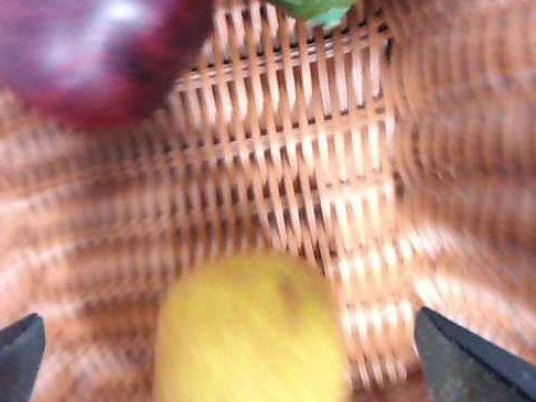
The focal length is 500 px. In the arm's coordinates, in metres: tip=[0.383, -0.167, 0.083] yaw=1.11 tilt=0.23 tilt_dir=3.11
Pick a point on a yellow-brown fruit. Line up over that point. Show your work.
Yellow-brown fruit: at (252, 362)
Where the gripper would land: (238, 313)
Gap right in the picture ~ 0.003 m
Gap up in the picture ~ -0.013 m
Picture right, in the arm's axes = (cos(yaw), sin(yaw)) = (cos(1.11), sin(1.11)) = (0.445, 0.896)
Picture up, in the arm's axes = (-sin(yaw), cos(yaw)) = (-0.896, 0.445)
Move = gap right * picture right + gap up * picture up = 0.003 * (0.445, 0.896) + (-0.013) * (-0.896, 0.445) = (0.013, -0.003) m
New position = tip + move = (0.383, -0.167) + (0.013, -0.003) = (0.396, -0.170) m
Length of the move = sqrt(0.013**2 + (-0.003)**2) = 0.013 m
Lined up before the move (within 0.02 m)? 0.013 < 0.02, so yes
